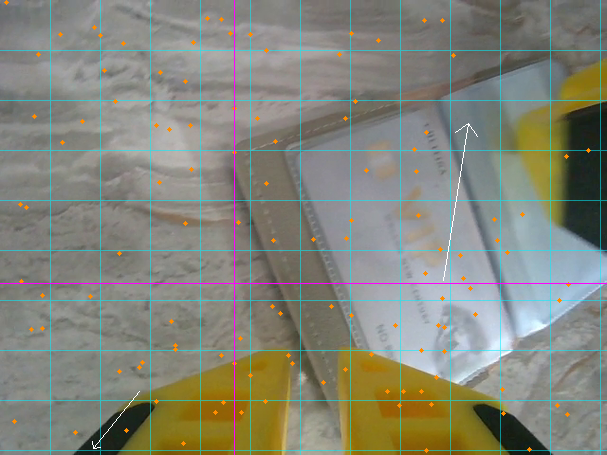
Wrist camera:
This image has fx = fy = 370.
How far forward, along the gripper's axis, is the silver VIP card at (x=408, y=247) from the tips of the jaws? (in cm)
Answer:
4.1 centimeters
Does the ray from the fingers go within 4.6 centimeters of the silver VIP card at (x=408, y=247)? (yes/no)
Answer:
Yes
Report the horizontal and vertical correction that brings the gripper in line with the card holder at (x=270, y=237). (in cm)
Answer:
Left 1.3 centimeters, up 2.0 centimeters
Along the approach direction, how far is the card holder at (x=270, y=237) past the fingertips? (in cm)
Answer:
3.3 centimeters
